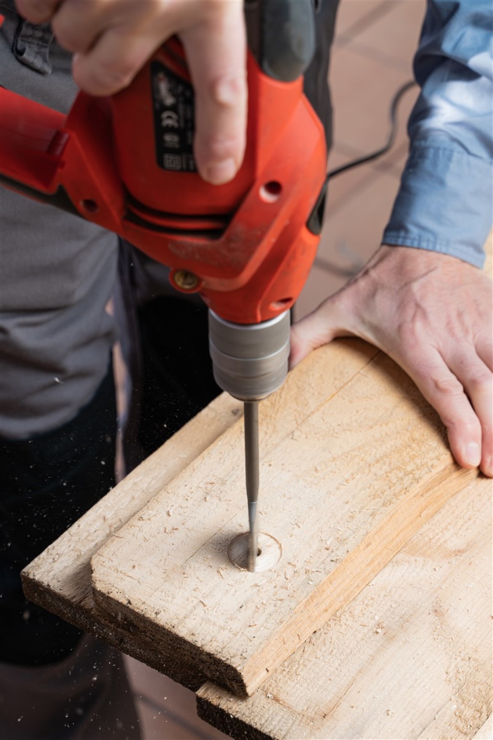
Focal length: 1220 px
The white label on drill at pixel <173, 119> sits 582mm from the camera.
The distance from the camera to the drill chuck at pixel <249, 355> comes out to 651mm.
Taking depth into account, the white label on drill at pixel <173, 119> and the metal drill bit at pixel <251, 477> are 223mm apart.
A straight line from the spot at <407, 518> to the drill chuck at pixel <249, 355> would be 185mm long.
